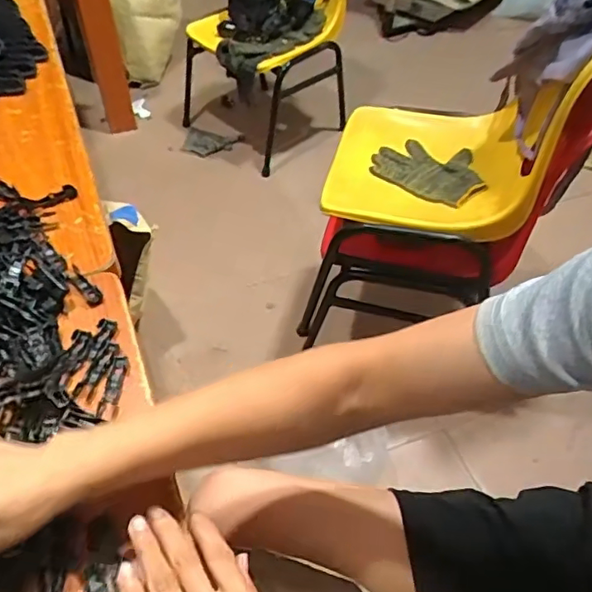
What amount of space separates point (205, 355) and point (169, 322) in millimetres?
116

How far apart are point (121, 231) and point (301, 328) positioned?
38.8cm

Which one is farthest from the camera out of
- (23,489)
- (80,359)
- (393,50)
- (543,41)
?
(393,50)

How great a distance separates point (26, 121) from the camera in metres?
0.72

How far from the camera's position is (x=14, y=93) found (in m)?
0.77

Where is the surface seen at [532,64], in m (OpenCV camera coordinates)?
(0.387, -0.380, 0.931)

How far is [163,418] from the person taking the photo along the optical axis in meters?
0.37

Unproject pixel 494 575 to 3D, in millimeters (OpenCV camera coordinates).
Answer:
(165, 232, 472)

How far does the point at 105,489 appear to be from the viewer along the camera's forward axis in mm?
346

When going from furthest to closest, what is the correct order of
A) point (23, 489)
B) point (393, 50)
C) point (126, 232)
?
point (393, 50), point (126, 232), point (23, 489)

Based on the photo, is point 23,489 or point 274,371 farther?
point 274,371

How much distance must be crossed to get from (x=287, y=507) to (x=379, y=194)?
643 millimetres

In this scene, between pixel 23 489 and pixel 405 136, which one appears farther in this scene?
pixel 405 136

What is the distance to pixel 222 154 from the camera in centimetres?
178.7

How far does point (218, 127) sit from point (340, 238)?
3.720 ft

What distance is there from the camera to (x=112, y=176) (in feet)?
5.47

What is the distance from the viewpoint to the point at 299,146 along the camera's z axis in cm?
183.1

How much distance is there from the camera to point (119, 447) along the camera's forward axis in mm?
353

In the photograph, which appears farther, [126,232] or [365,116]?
[365,116]

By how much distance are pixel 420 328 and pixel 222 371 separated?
0.88 m

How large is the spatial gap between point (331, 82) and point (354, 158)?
3.967 feet

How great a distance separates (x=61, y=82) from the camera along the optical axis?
794 millimetres

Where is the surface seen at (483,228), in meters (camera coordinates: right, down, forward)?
(0.296, -0.106, 0.897)
